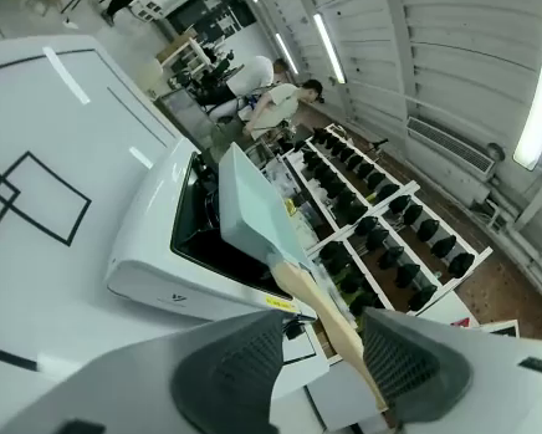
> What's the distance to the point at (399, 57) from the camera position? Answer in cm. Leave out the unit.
142.2
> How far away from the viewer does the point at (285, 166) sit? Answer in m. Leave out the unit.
2.879
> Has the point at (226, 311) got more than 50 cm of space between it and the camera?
Nope.
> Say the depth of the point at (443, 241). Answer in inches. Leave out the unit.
44.2
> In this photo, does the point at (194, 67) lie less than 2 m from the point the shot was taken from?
Nope.
